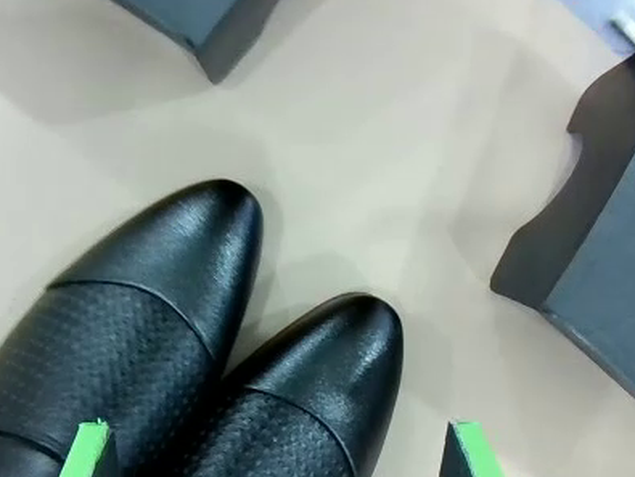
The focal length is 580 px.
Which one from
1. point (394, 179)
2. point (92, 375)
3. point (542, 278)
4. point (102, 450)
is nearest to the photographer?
point (102, 450)

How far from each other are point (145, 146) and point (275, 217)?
0.239 feet

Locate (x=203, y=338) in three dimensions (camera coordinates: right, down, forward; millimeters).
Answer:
(-44, 38, 220)

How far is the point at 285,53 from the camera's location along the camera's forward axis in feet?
0.986

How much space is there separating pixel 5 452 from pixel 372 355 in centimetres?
14.8

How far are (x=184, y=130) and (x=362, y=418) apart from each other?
0.526 feet

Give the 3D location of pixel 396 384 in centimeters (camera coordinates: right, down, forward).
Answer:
(3.5, 6.4, 25.1)

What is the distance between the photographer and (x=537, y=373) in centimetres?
29.4

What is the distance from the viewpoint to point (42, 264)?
0.829 feet

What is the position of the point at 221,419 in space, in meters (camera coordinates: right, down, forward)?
(-0.036, 0.069, 0.212)

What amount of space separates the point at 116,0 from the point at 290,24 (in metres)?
0.103

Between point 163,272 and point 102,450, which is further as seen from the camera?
point 163,272

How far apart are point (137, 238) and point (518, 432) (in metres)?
0.215

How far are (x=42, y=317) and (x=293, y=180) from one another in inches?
5.35

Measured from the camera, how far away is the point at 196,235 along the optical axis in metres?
0.230

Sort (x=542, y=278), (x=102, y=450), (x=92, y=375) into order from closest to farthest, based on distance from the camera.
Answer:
(x=102, y=450) → (x=92, y=375) → (x=542, y=278)

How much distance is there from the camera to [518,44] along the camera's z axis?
33.8cm

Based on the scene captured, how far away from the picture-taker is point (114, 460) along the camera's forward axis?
0.123 metres

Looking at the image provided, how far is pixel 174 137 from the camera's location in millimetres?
278

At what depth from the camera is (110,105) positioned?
0.901 ft

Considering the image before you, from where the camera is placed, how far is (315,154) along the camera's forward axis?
29.2cm

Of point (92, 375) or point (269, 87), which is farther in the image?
point (269, 87)

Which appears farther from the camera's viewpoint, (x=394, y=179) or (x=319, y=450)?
(x=394, y=179)
